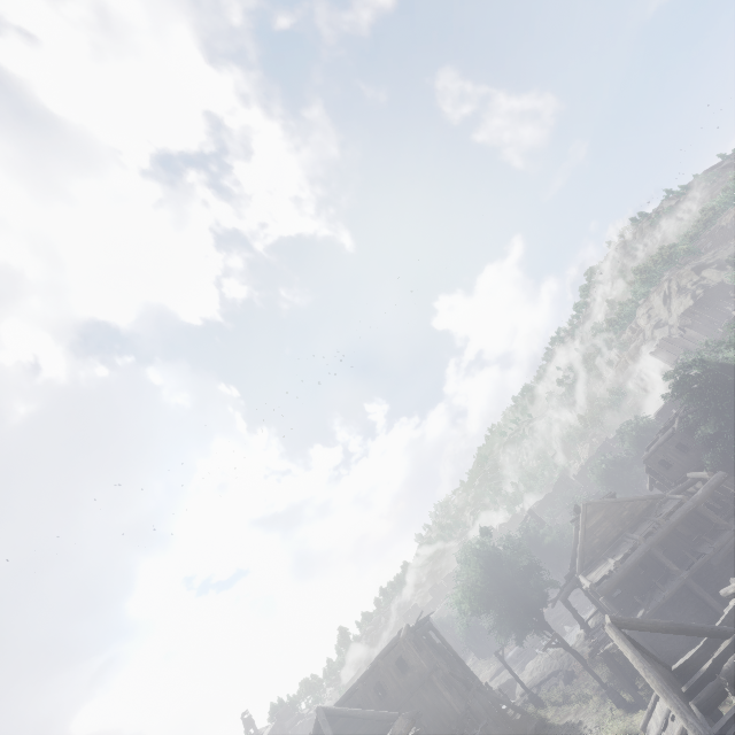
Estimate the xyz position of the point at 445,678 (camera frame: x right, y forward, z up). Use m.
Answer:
(5.55, 26.30, -22.23)

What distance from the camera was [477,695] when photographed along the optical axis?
27.4m

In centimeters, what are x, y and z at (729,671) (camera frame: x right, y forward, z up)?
(1271, 1289, -1065)

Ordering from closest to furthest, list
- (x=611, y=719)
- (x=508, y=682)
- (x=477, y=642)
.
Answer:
(x=611, y=719), (x=508, y=682), (x=477, y=642)

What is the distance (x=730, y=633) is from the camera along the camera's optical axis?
14.3 m

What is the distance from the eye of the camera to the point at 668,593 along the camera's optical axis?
73.0 ft

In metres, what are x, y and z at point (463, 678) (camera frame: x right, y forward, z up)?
(7.32, 28.06, -23.72)

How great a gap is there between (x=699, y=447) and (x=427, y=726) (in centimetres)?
3019

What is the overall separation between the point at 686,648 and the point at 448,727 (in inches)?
617

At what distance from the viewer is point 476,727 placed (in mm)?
21656

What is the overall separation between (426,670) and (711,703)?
57.6ft

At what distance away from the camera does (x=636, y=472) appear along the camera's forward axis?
2611 inches

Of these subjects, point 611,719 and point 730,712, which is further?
point 611,719

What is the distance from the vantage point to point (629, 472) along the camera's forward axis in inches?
2785

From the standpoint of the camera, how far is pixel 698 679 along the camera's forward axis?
14141 mm

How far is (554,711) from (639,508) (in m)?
16.7

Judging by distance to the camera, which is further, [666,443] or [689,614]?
[666,443]

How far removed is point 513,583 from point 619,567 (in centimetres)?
1355

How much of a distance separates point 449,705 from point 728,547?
20.2 metres

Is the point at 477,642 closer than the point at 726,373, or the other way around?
the point at 726,373

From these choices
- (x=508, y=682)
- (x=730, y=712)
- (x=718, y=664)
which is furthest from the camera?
(x=508, y=682)

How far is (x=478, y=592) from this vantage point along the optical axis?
3553 centimetres

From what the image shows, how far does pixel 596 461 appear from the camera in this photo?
2830 inches
